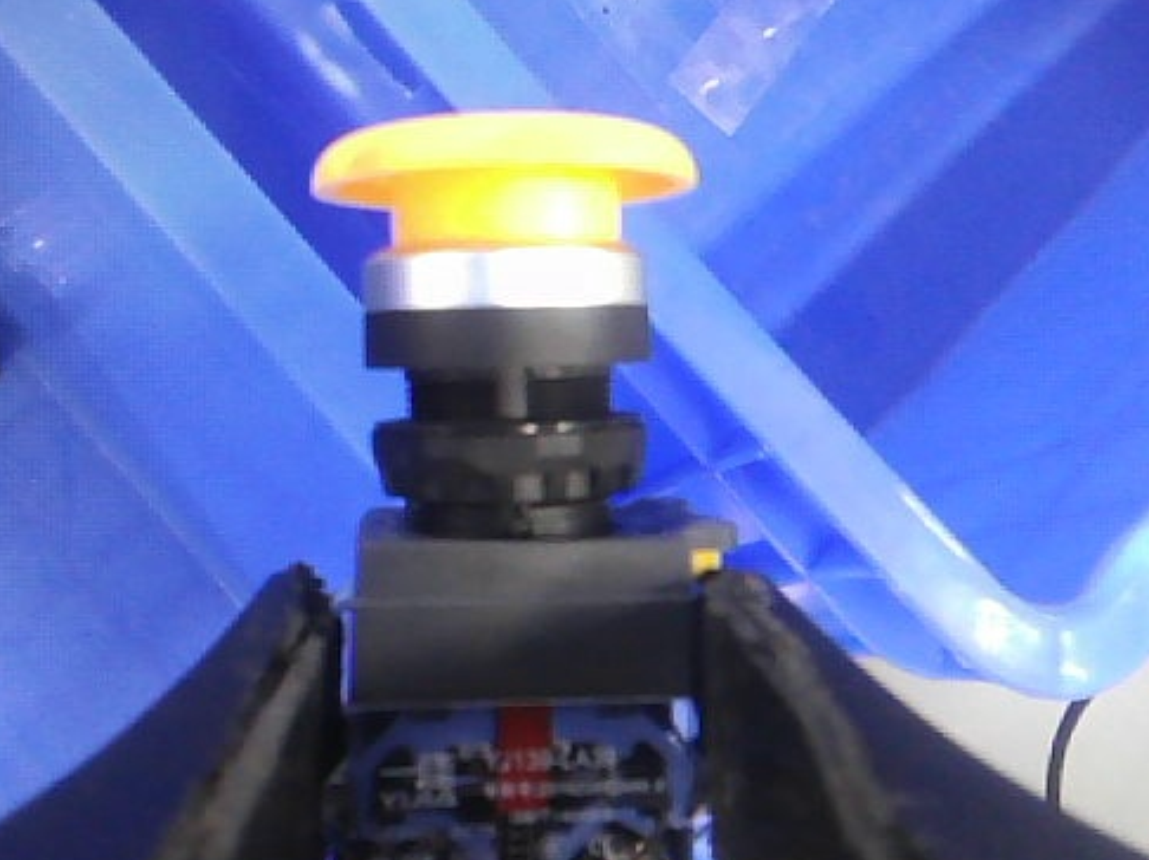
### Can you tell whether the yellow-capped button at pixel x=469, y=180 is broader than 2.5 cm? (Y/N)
N

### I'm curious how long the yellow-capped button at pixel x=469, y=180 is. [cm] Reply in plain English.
About 3.6 cm.

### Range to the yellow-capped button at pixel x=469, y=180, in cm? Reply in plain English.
Looks like 10.5 cm.

